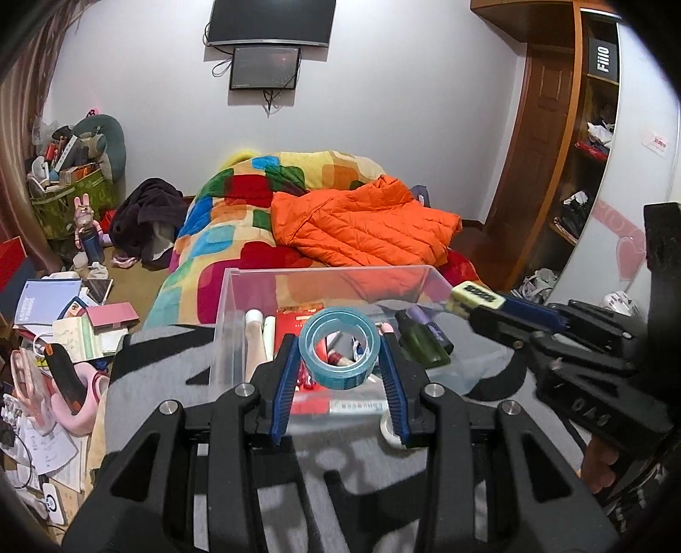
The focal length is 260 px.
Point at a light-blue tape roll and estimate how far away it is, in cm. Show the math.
Location: (332, 319)
Edges: (339, 307), (339, 389)
Size in the image = 389 - 307 = 82 px
Actual size ≈ 4.1 cm
Distance from the camera = focal length × actual size / size in the image = 260 × 4.1 / 82 = 13.0 cm
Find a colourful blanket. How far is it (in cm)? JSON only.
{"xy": [225, 231], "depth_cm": 63.6}
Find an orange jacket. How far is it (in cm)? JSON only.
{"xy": [377, 223], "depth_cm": 61.6}
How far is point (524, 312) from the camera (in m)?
0.14
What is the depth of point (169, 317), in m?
0.40
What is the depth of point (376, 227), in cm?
60.5
